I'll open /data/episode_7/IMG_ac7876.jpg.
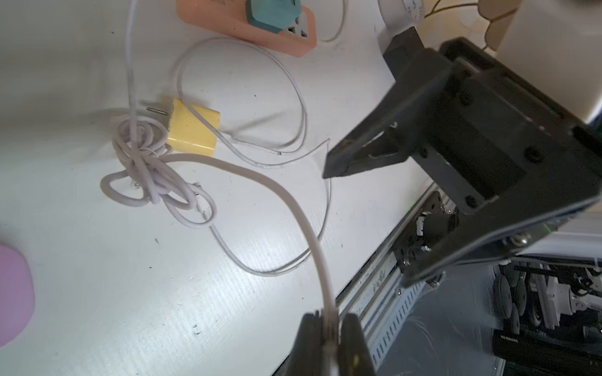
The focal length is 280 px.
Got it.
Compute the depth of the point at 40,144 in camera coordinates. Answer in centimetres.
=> 22.2
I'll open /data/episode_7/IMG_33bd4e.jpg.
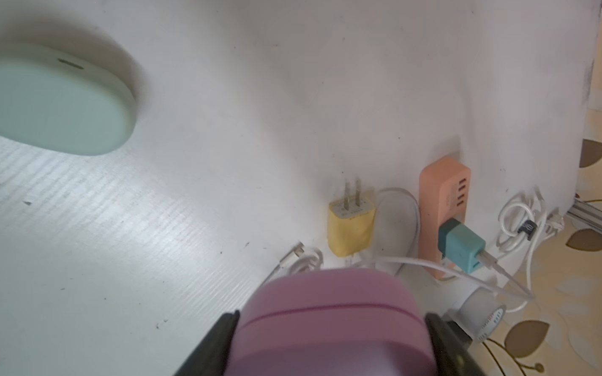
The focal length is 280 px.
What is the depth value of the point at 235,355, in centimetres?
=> 7.3
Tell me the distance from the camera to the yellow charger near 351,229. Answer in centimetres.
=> 25.7
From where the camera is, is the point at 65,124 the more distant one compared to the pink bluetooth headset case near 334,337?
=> yep
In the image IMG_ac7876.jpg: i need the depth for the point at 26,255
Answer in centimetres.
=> 21.7
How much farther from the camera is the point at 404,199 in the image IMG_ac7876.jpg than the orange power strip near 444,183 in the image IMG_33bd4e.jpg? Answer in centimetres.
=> 22.3
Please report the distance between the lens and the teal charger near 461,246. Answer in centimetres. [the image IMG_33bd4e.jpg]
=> 29.6
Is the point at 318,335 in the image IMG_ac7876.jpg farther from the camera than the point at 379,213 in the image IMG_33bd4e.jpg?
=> nope
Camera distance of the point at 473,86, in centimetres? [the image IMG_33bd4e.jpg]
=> 28.5
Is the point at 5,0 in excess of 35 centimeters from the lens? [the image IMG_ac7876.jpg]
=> nope
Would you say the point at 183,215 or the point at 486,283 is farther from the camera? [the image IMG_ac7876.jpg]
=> point at 486,283
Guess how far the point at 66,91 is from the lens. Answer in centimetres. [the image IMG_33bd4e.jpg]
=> 13.4
